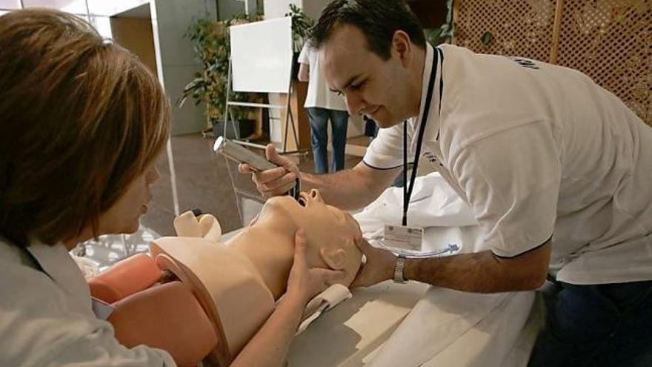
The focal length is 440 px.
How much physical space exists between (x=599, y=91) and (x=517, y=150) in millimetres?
359

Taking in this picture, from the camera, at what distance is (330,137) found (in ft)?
12.7

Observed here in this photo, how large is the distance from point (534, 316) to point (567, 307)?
0.33ft

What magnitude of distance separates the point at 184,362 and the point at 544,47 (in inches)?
132

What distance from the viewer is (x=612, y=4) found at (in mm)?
2857

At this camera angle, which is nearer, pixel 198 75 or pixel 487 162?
pixel 487 162

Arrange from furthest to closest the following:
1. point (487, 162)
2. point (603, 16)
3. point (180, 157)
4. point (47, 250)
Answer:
1. point (180, 157)
2. point (603, 16)
3. point (487, 162)
4. point (47, 250)

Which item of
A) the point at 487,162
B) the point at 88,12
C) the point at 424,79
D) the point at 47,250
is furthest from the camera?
the point at 88,12

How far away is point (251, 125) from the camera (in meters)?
5.74

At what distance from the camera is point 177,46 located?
20.1 feet

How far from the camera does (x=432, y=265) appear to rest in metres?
0.98

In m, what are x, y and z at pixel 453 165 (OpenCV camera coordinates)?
(0.26, -0.04, 0.89)

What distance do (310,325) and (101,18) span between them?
7.57 meters

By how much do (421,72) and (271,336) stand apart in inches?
25.3

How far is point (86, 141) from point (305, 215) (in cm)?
54

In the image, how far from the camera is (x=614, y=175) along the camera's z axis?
947mm

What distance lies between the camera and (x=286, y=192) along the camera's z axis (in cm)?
116

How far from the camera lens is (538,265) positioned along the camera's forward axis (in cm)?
87

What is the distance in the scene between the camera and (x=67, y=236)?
49 centimetres

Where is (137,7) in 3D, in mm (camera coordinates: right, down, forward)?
(-2682, -2508, 6297)

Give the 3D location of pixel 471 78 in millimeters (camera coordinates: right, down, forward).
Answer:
(294, -211, 894)

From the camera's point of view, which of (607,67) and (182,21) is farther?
(182,21)

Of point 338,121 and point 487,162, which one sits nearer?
point 487,162
